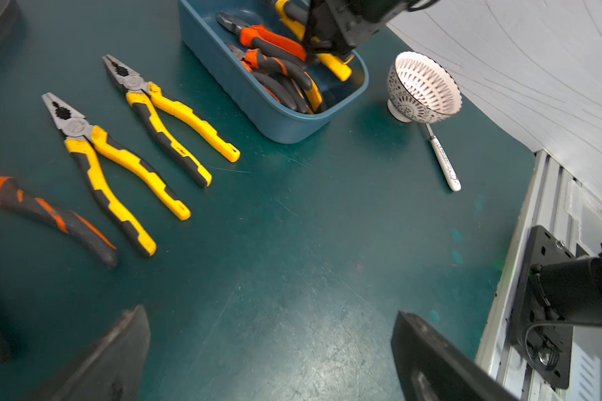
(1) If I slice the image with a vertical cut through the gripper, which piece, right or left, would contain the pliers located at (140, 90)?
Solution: left
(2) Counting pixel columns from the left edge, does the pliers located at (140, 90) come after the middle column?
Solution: no
